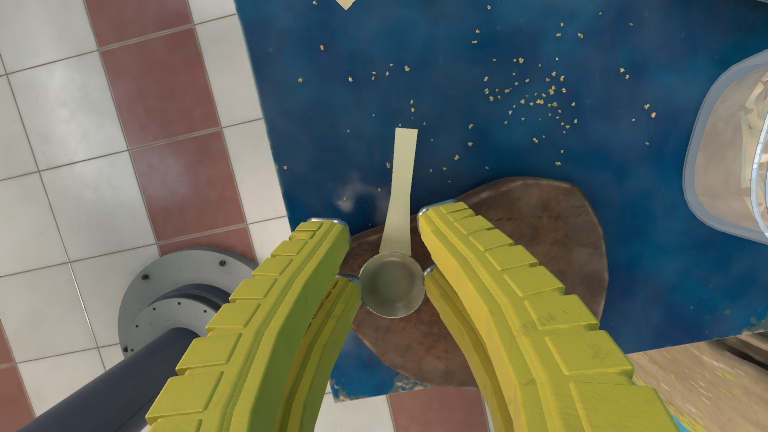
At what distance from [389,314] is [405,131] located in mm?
86

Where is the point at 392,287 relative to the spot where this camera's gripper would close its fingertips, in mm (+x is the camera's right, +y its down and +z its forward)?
(2, 16, 13)

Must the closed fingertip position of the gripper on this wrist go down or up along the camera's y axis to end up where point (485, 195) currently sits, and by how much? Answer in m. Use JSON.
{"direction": "up", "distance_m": 0.030}

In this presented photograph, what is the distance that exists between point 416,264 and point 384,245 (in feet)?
0.056

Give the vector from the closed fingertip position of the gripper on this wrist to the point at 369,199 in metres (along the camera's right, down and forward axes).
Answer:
(-0.011, -0.030, 0.068)

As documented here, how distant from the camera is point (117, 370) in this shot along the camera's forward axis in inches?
27.41

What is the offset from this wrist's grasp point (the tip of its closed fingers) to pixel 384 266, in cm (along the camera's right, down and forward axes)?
(-0.2, 0.5, 1.2)

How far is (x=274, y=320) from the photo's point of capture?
8.9cm

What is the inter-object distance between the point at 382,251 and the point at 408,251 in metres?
0.012

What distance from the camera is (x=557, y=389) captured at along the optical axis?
6.0cm

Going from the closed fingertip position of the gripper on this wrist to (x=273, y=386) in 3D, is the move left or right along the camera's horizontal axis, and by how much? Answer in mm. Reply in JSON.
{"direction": "left", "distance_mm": 28}

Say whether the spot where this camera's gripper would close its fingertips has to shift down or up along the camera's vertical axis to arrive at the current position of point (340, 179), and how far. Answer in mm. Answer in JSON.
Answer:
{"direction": "up", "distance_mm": 43}

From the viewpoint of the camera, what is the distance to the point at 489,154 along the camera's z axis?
0.676 ft

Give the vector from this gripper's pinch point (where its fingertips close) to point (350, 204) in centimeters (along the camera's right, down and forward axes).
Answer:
(-2.4, -2.7, 6.9)

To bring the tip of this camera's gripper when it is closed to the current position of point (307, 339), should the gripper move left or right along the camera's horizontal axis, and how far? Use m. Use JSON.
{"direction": "left", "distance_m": 0.030}

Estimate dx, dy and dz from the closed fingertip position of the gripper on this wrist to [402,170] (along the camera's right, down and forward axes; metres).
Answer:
(0.007, -0.040, 0.001)

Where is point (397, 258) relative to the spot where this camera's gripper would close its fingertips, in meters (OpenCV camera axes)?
(0.005, 0.001, 0.009)

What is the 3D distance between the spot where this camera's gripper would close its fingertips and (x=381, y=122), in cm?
10.0

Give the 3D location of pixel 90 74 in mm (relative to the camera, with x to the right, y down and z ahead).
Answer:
(-866, -417, 960)

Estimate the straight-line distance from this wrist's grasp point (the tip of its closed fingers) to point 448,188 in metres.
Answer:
0.084
